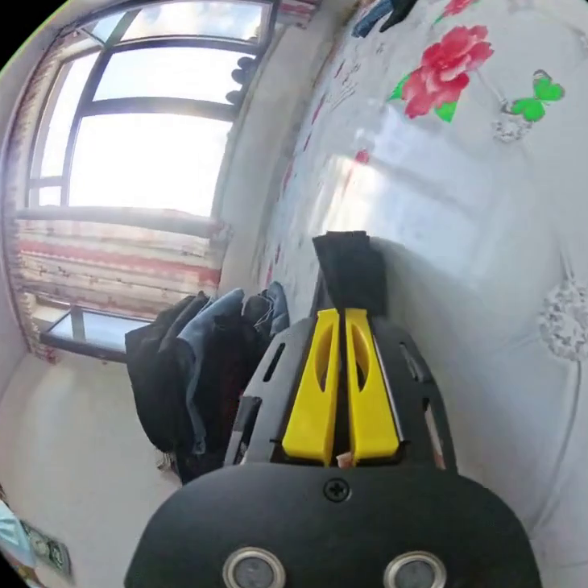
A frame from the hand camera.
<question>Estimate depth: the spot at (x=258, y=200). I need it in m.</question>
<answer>Approx. 1.579 m</answer>
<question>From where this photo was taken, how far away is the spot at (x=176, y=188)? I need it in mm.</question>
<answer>Approx. 1741 mm</answer>
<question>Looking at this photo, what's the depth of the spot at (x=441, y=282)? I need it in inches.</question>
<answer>Approx. 5.4 in</answer>
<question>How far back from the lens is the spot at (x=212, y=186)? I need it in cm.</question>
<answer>Approx. 176.0 cm</answer>
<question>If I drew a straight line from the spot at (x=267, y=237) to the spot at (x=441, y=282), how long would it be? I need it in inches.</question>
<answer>Approx. 54.6 in</answer>
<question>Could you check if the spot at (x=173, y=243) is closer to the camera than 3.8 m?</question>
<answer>Yes</answer>
